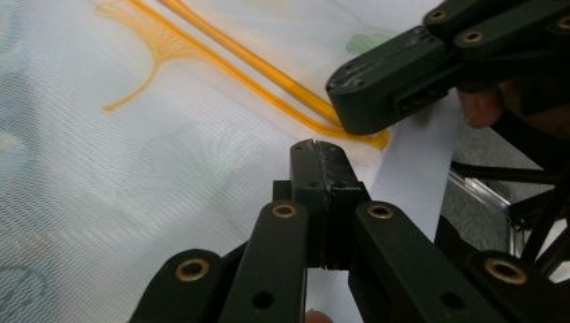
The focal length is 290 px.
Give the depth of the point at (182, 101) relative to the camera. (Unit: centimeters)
11.1 centimeters, roughly.
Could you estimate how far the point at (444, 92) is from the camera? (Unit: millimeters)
The point at (444, 92) sits about 98 millimeters away.
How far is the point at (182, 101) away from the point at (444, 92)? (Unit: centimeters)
Roughly 9.4 centimeters in a straight line.
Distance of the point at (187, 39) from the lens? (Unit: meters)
0.127 meters from the camera.
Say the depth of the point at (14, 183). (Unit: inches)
I'd estimate 3.1 inches.
